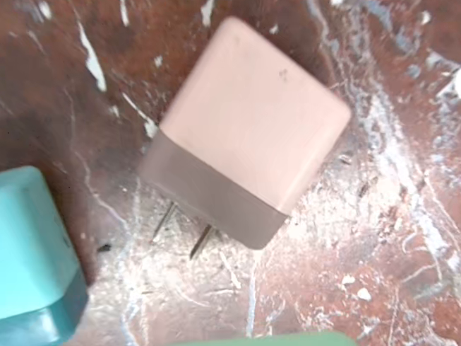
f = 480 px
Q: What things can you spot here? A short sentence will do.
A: I can see a pink two-tone plug adapter, part of a turquoise two-tone object, and the edge of something green on a scuffed surface.
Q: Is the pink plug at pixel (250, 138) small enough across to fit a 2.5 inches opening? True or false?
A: True.
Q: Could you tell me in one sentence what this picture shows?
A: A pink plug-in adapter with two metal prongs lies on a worn, reddish-brown surface, with a turquoise object and a green one partly visible at the edges.
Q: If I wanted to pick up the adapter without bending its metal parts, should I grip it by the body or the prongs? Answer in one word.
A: Body
